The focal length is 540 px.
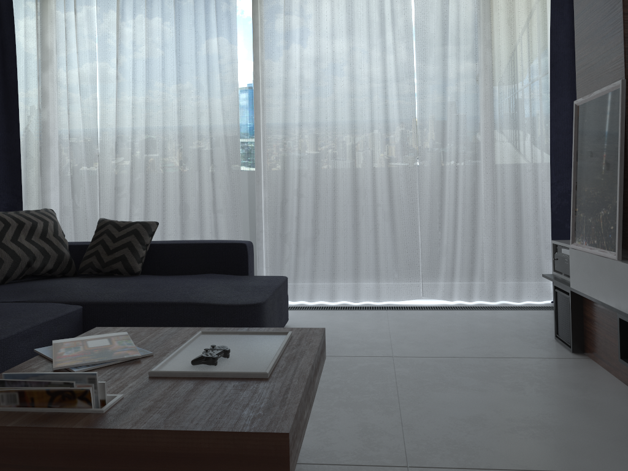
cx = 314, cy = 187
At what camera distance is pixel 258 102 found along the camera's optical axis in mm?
4097

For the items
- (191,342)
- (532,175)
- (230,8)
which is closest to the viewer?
(191,342)

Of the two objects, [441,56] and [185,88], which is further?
[185,88]

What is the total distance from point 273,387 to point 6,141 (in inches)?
149

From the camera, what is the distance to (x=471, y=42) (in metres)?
3.81

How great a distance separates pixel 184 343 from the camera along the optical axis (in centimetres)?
165

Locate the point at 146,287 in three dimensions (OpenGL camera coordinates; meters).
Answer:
(-0.87, -0.52, -2.80)

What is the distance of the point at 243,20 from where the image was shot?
4154 mm

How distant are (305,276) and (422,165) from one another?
3.83ft

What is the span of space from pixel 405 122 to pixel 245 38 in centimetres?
139

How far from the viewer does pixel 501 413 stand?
191 centimetres

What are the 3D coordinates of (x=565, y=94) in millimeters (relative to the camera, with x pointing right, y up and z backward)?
(1732, 637, -3737)

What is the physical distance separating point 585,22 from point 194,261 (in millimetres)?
2505

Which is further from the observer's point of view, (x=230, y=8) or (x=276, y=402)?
(x=230, y=8)

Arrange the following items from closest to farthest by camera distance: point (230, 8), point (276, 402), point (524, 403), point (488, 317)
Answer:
point (276, 402) → point (524, 403) → point (488, 317) → point (230, 8)

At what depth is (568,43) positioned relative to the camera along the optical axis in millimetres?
3748

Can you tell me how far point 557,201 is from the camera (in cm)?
373

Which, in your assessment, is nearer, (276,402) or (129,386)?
(276,402)

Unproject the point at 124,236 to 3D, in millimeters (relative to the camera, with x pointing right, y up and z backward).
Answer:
(-1166, -303, -3328)

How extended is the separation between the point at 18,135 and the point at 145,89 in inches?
41.7

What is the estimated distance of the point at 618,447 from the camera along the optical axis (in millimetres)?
1638

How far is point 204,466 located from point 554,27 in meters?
3.67

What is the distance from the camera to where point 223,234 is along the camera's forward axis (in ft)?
13.2
